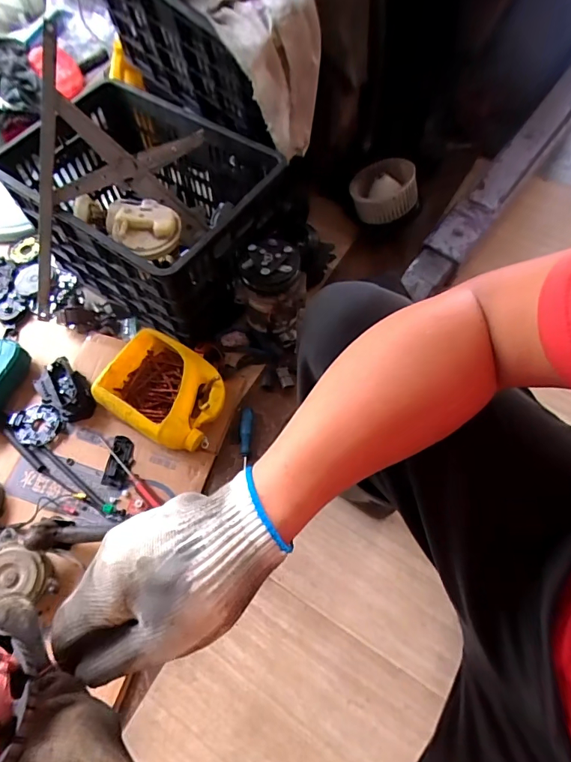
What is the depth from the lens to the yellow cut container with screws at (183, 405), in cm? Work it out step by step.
Opposite edges: (100, 374), (206, 439)
True span across the view ≈ 24.4 cm
Span in pixels = √((206 − 100)² + (439 − 374)²) = 124 px
Focal length ≈ 430 px
Distance from the camera = focal length × true span / span in pixels = 430 × 24.4 / 124 = 84.6 cm
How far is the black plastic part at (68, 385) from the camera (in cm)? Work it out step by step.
Opposite edges: (43, 370), (91, 416)
True span across the view ≈ 13.3 cm
Span in pixels = √((91 − 43)² + (416 − 370)²) = 66 px
Distance from the camera = focal length × true span / span in pixels = 430 × 13.3 / 66 = 86.7 cm
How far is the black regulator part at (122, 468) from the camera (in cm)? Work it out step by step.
Opposite edges: (126, 436), (113, 487)
True span across the view ≈ 10.1 cm
Span in pixels = √((126 − 113)² + (487 − 436)²) = 53 px
Distance from the camera = focal length × true span / span in pixels = 430 × 10.1 / 53 = 81.9 cm
